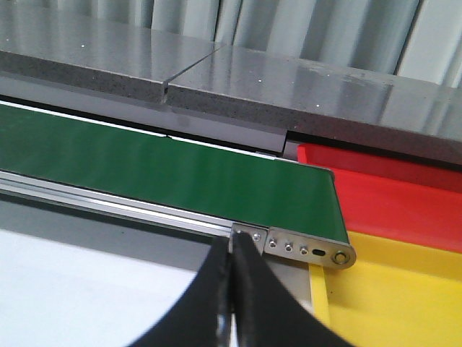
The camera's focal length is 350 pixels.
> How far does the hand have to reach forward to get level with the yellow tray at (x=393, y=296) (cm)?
Approximately 19.9 cm.
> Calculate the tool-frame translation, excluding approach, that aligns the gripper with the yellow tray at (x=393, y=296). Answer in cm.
Go 16.4 cm to the right and 18.3 cm down.
